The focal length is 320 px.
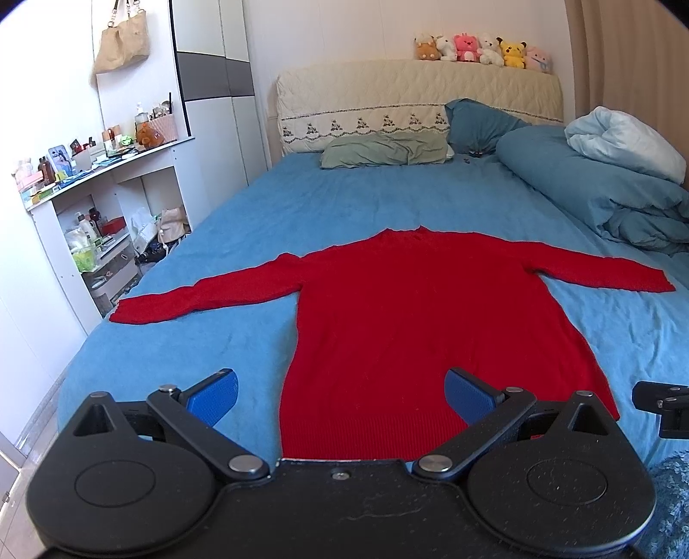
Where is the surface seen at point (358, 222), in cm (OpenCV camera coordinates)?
(4.3, -20.1, 81.7)

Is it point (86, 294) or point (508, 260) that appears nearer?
point (508, 260)

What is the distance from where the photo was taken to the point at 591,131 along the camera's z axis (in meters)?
0.661

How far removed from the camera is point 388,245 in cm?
68.4

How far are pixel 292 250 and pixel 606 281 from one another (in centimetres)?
69.4

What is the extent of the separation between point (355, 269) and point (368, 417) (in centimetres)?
33.1

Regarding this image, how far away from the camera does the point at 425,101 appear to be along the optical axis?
1.528m

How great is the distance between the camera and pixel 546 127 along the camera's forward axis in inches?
40.30

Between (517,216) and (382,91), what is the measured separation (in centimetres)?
128.0

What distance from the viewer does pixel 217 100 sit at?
4.155 feet

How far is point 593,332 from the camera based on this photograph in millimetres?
383

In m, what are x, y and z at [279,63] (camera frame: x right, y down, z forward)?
(-0.404, -1.517, 1.602)

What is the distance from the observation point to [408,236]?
711mm

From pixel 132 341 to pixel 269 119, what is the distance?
182.4 cm

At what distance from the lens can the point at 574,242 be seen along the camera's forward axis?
61.3 centimetres

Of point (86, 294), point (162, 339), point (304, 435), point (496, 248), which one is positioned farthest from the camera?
point (86, 294)

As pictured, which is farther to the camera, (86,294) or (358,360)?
(86,294)

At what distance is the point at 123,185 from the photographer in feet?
3.540

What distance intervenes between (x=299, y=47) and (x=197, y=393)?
216.9 centimetres

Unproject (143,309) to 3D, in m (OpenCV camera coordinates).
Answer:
(-0.407, 0.021, 0.562)

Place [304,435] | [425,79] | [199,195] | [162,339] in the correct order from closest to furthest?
[304,435] < [162,339] < [199,195] < [425,79]

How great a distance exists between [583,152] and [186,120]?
4.738 feet

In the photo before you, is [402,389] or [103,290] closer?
[402,389]
